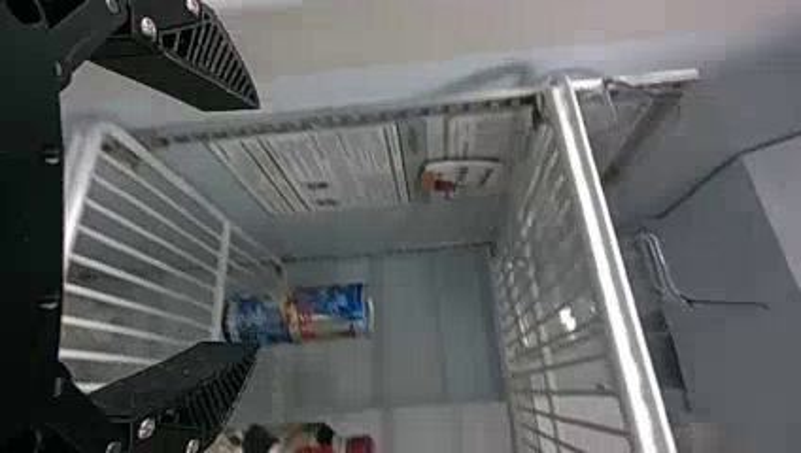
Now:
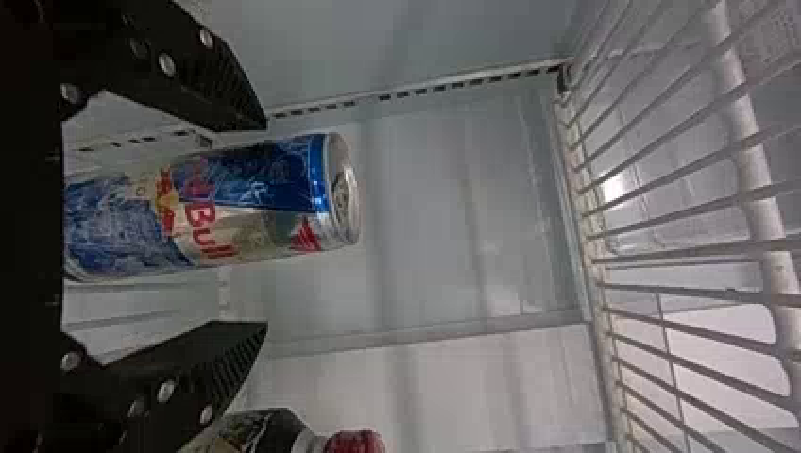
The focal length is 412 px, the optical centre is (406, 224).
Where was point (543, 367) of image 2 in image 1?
[478, 428]
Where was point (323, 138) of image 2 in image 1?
[362, 286]
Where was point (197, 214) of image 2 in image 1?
[302, 317]
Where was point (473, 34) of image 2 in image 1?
[440, 227]
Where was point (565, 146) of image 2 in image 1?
[496, 287]
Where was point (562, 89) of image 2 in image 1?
[492, 255]
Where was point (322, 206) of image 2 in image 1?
[360, 318]
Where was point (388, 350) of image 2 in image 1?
[380, 411]
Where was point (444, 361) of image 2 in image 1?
[416, 421]
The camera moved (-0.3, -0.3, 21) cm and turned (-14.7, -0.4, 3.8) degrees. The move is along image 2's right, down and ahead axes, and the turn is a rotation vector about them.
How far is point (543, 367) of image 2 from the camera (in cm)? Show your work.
Match in image 1: (478, 428)
Lens distortion: small
With the camera's turn undone = (478, 428) rotated by (14.7, 0.4, -3.8) degrees = (484, 304)
Disparity in y = 304 - 367 = -63 px
Pixels from centre = 304 - 224 = 80 px
Depth = (focal length * move down - pixels from centre * move ahead) / disparity = (412 * (-0.3) - 80 * 21) / (-63) = (-123.6 - 1680) / (-63) = -1803.6 / (-63) = 28.6 cm
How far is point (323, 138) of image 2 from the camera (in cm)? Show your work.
Match in image 1: (362, 286)
Lens distortion: small
With the camera's turn undone = (362, 286) rotated by (14.7, 0.4, -3.8) degrees = (366, 182)
Disparity in y = 182 - 138 = 44 px
Pixels from centre = 182 - 224 = -42 px
Depth = (focal length * move down - pixels from centre * move ahead) / disparity = (412 * (-0.3) - (-42) * 21) / 44 = (-123.6 - (-882)) / 44 = 758.4 / 44 = 17.2 cm
